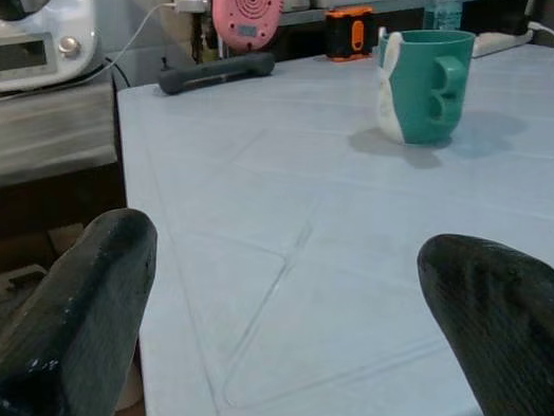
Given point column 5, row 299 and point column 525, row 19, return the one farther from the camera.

point column 5, row 299

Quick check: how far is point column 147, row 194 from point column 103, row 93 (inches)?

16.9 inches

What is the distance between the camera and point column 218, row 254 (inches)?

11.4 inches

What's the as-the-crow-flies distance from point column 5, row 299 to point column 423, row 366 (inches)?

42.2 inches

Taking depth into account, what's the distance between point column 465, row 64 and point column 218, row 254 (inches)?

10.3 inches

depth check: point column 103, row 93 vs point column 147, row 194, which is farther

point column 103, row 93

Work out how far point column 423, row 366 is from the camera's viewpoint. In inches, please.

7.8 inches

